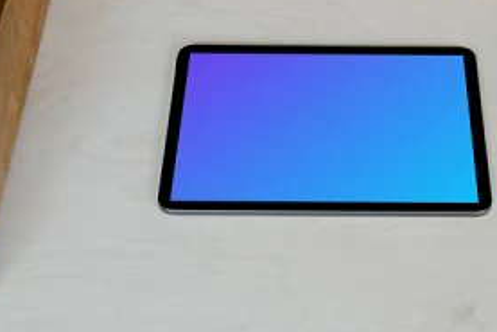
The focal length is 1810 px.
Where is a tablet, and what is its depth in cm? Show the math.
Pixel: (325, 131)
Edge pixels: (167, 135), (483, 131)
Span in the image = sqrt((483 - 167)**2 + (135 - 131)**2) = 316 px
Real span ~ 25.6 cm
Distance = focal length * real span / span in the image = 1810 * 25.6 / 316 = 146.6 cm
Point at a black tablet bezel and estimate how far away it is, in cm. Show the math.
Pixel: (325, 207)
Edge pixels: (167, 131), (483, 146)
Span in the image = sqrt((483 - 167)**2 + (146 - 131)**2) = 316 px
Real span ~ 24.7 cm
Distance = focal length * real span / span in the image = 1810 * 24.7 / 316 = 141.5 cm
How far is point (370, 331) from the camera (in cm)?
134.3
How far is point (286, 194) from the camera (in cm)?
142.7
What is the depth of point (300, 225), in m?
1.411
